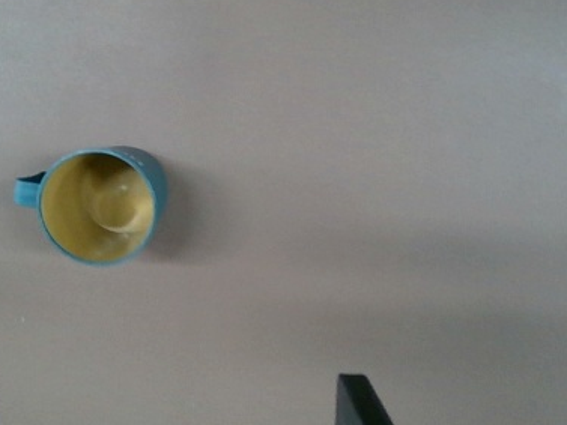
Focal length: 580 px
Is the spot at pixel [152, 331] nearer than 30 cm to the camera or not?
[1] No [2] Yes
1
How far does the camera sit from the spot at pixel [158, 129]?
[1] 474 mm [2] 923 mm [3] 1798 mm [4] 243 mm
1
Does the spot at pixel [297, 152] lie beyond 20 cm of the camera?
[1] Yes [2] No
1
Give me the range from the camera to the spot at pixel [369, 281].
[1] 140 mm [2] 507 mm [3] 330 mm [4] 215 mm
2
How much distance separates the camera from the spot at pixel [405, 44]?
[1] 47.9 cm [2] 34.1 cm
1
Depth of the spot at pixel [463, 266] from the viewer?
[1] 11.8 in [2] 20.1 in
2
